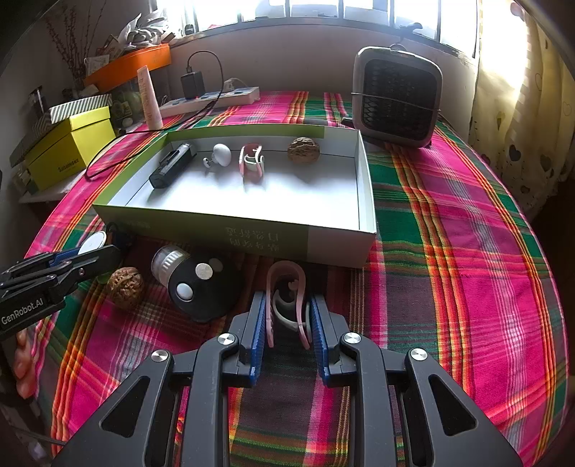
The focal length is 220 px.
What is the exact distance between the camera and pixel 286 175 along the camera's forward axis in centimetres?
20.7

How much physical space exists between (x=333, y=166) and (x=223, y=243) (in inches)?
5.48

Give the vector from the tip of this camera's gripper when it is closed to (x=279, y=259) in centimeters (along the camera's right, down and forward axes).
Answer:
(-0.5, -2.4, 1.9)

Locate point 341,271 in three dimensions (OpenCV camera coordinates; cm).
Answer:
(3.7, 2.0, 14.0)

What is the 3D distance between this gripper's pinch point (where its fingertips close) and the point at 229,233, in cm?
5.5

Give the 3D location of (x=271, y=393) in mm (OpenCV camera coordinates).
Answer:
(-8, 80, 96)

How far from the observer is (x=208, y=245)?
0.498 feet

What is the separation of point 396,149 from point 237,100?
1.086 ft

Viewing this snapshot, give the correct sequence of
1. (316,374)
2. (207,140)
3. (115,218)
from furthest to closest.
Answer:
1. (207,140)
2. (115,218)
3. (316,374)

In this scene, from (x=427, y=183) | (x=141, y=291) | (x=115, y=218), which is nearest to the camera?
(x=141, y=291)

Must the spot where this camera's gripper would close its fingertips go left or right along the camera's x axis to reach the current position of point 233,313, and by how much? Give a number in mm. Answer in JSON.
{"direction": "left", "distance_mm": 33}

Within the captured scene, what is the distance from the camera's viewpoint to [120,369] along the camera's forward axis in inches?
3.82

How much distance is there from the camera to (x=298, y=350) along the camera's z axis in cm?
11.1

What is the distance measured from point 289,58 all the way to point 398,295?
0.617 m

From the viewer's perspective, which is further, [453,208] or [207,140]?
[207,140]

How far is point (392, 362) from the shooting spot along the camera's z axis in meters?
0.066

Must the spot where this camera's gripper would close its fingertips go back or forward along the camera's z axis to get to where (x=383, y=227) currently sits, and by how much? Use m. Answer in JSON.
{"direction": "forward", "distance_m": 0.034}

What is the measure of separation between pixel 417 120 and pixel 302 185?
18.4 cm

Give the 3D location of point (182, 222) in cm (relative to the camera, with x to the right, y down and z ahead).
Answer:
(-6.9, -1.3, 13.7)

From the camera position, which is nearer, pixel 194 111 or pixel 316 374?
pixel 316 374

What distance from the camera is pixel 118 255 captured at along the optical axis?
134mm

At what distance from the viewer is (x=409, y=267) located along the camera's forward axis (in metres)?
0.139

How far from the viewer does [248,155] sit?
0.213 metres

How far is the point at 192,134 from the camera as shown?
237 millimetres

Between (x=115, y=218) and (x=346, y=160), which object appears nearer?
(x=115, y=218)

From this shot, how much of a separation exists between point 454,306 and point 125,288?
0.224 meters

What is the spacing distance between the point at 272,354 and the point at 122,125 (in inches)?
27.30
